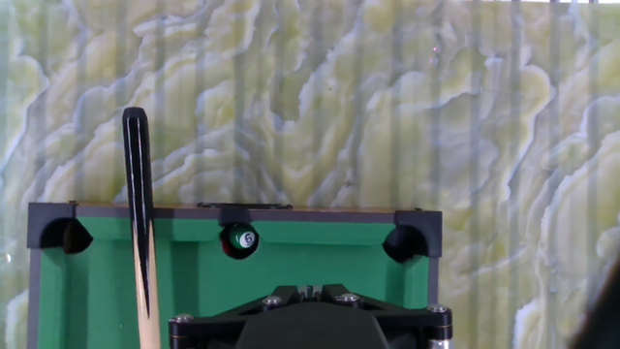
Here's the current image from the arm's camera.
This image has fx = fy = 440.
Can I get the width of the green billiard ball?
2.5cm
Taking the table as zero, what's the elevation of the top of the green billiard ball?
5.6cm
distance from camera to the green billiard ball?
39.3cm
